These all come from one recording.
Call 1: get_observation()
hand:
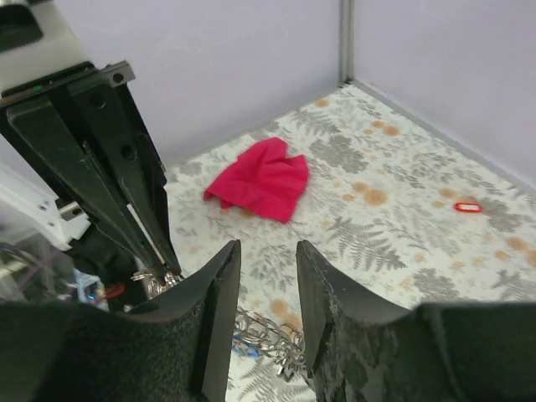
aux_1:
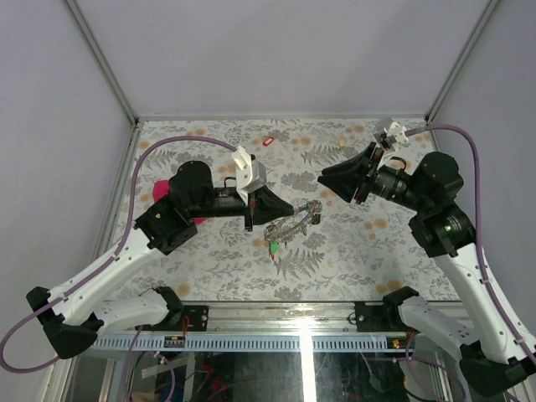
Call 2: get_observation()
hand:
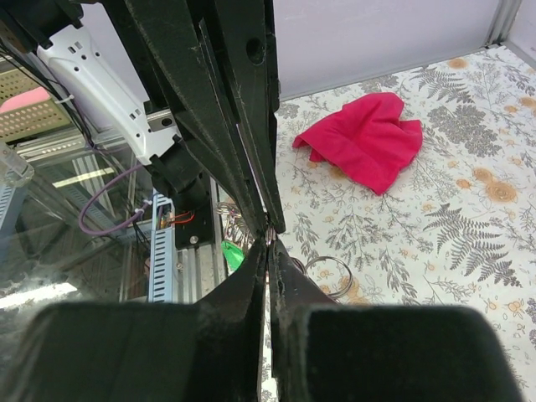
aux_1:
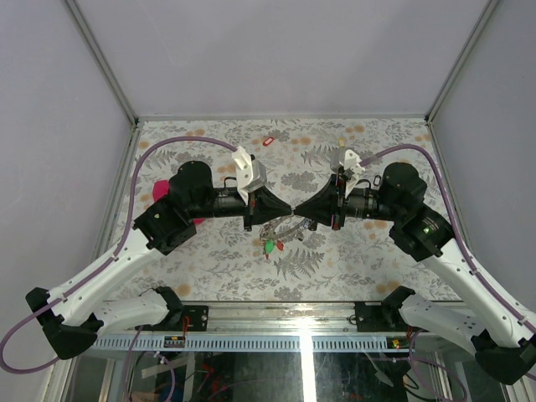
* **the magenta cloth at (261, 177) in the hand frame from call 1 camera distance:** 69.8 cm
